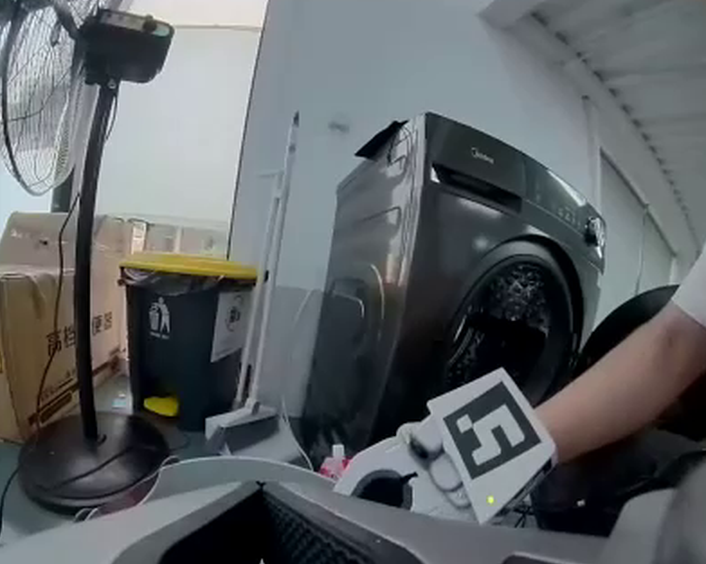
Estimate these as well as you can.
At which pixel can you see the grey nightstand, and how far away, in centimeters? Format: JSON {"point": null, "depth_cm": null}
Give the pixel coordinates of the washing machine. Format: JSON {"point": [469, 292]}
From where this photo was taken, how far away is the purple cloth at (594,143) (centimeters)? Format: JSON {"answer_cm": null}
